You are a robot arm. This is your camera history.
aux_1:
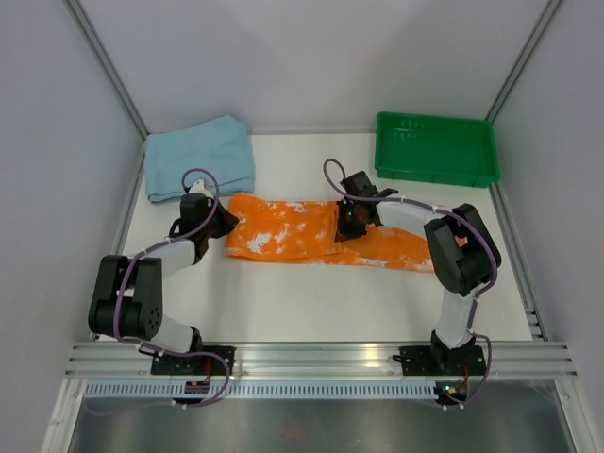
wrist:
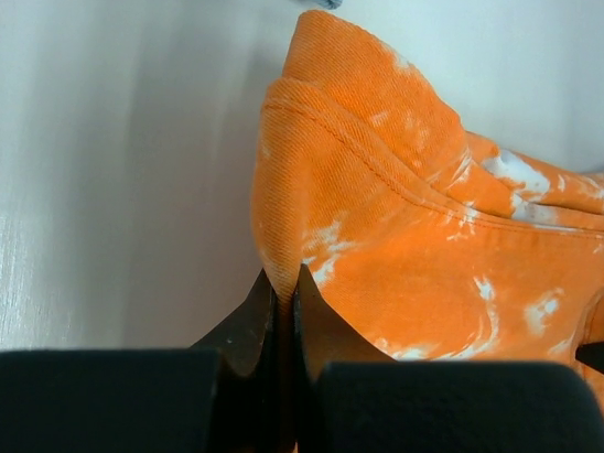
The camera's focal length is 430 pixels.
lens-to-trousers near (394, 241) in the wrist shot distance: 21.0 centimetres
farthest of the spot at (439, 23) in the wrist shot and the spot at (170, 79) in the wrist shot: the spot at (439, 23) in the wrist shot
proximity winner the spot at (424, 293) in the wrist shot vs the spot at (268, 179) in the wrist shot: the spot at (268, 179) in the wrist shot
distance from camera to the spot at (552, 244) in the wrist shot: 27.9 centimetres
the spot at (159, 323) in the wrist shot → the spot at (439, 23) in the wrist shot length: 22.3 centimetres
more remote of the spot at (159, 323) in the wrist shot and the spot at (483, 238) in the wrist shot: the spot at (483, 238) in the wrist shot
